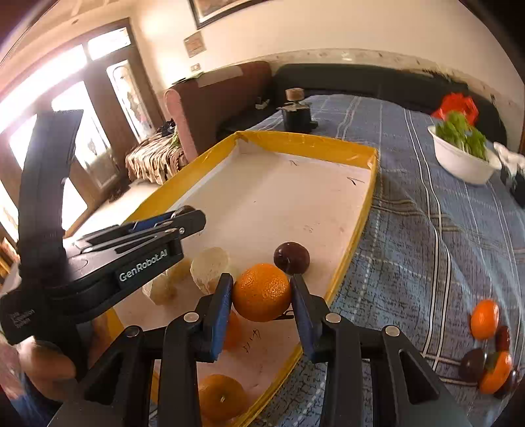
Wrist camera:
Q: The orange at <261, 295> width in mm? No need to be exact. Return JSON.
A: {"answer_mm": 34}
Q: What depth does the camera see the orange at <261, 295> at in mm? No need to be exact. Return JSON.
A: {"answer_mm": 102}
